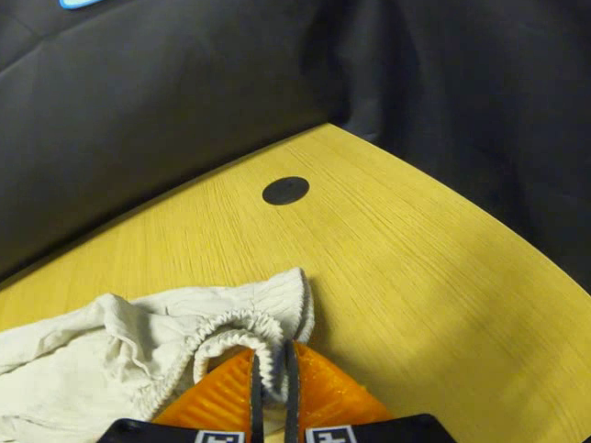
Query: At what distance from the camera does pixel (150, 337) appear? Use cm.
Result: 18.5cm
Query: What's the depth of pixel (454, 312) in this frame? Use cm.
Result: 17.6cm
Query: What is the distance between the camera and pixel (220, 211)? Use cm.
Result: 34.0cm
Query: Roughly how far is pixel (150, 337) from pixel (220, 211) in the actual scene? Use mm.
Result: 192mm
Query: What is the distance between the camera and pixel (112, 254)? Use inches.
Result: 12.8in
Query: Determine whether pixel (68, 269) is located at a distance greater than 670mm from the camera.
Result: no
